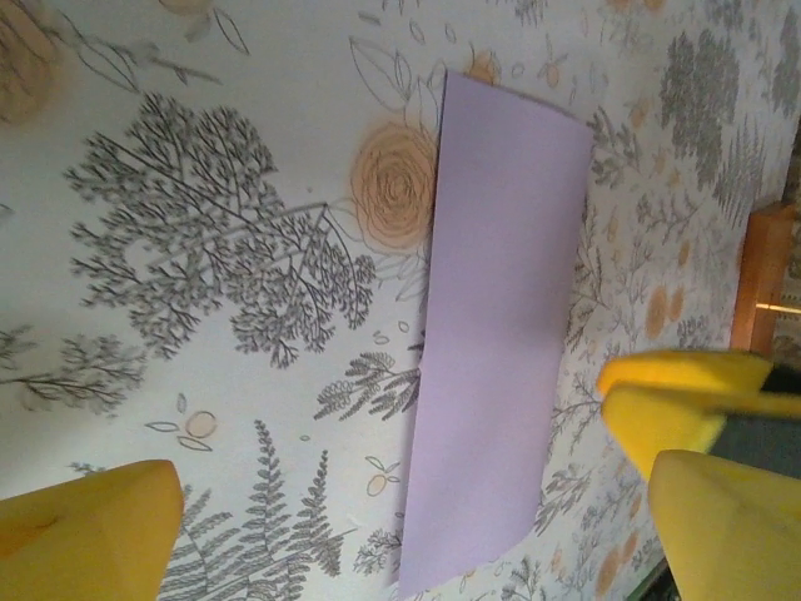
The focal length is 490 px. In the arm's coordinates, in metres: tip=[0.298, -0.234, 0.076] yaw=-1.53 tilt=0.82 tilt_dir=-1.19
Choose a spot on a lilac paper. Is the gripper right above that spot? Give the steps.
Lilac paper: at (513, 155)
Going straight down, the gripper lands at: (260, 396)
Gap right in the picture ≈ 0.115 m
Gap up in the picture ≈ 0.069 m
Picture right, in the arm's axes = (cos(yaw), sin(yaw)) = (cos(-1.53), sin(-1.53)) = (0.041, -0.999)
Picture up, in the arm's axes = (-sin(yaw), cos(yaw)) = (0.999, 0.041)
Move = gap right · picture right + gap up · picture up = 0.115 · (0.041, -0.999) + 0.069 · (0.999, 0.041) = (0.074, -0.112) m
Goal = tip + move = (0.298, -0.234) + (0.074, -0.112) = (0.372, -0.346) m
Distance to move = √(0.074² + (-0.112)²) = 0.134 m
Lined up (within 0.02 m)? 0.134 ≥ 0.02, so no
